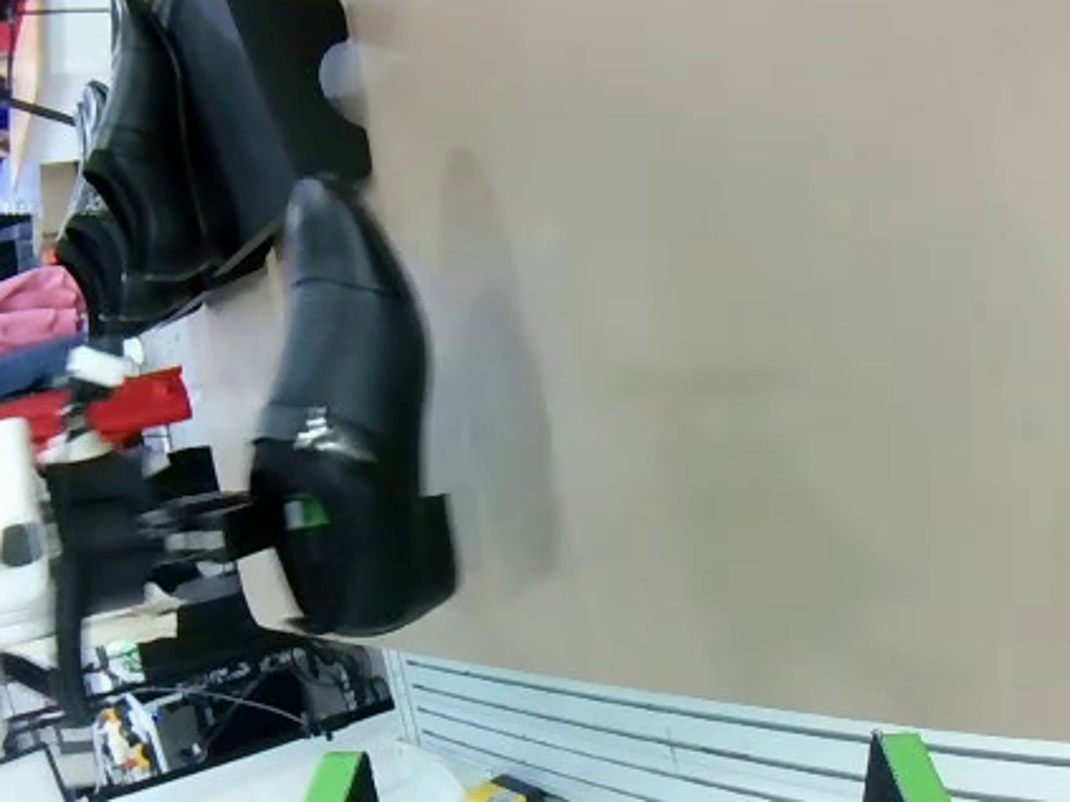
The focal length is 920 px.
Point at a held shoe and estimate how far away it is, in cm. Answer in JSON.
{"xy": [342, 436], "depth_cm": 48.4}
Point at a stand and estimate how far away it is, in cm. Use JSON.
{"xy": [279, 29], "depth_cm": 59.2}
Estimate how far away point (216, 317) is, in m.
0.980
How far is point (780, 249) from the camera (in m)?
0.395
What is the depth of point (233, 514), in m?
0.492
